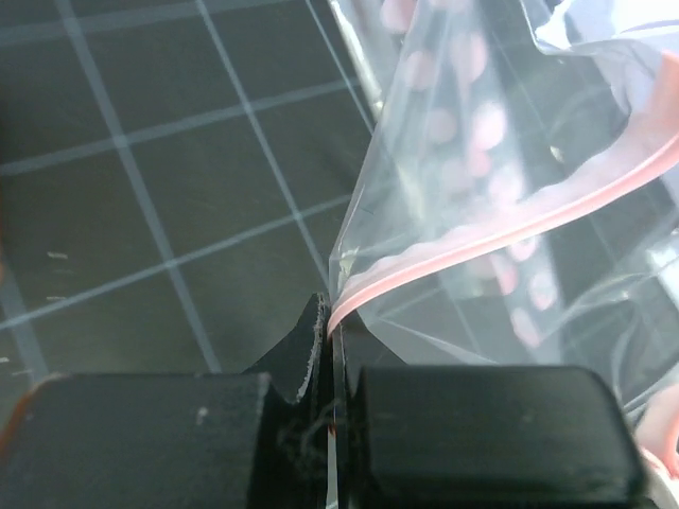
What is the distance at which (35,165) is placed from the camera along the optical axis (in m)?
0.30

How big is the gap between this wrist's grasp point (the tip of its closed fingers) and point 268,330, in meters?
0.19

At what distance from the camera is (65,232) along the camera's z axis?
298 millimetres

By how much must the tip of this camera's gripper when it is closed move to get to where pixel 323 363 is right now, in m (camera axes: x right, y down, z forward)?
(0.000, 0.004, -0.062)

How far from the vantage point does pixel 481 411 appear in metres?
0.03

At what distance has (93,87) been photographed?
1.078ft

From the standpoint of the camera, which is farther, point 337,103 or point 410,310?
point 337,103

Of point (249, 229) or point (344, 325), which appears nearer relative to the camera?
point (344, 325)

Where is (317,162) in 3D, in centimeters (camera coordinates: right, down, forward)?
(-2.0, -8.4, 37.3)

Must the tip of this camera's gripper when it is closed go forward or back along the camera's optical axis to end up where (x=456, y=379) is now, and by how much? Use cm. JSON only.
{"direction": "back", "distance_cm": 11.4}

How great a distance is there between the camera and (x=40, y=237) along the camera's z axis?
293 millimetres

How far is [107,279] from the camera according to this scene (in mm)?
300

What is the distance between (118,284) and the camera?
301 mm

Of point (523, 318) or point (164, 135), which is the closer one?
point (164, 135)

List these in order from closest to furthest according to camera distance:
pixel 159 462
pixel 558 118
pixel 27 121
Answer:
pixel 159 462
pixel 27 121
pixel 558 118

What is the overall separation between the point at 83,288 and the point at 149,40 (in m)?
0.22

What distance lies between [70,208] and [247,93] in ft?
0.56

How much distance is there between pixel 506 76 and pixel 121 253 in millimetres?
430

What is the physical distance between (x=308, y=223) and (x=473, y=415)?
328 millimetres

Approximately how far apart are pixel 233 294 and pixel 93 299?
97 millimetres

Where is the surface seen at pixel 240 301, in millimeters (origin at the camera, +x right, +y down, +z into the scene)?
(-78, 35, 324)

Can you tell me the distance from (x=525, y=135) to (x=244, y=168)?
309mm

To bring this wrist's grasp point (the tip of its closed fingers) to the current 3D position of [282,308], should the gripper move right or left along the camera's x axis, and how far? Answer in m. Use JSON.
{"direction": "left", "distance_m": 0.043}

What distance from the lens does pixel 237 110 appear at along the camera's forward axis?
36.1 cm

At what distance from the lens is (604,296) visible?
0.44m

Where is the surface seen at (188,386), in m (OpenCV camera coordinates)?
(-0.013, 0.011, 0.034)

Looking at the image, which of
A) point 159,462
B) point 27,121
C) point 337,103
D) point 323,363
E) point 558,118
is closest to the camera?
point 159,462
